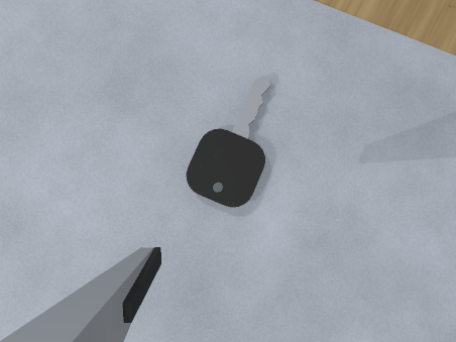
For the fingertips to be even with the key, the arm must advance 5.8 centimetres.
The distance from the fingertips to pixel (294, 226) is 5.6 centimetres.
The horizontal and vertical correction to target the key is 3.9 centimetres to the left and 1.3 centimetres up.
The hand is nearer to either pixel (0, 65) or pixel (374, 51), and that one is pixel (374, 51).
